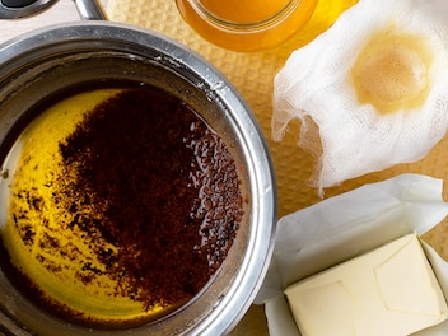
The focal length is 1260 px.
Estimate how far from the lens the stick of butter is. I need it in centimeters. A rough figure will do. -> Its depth is about 83 cm.
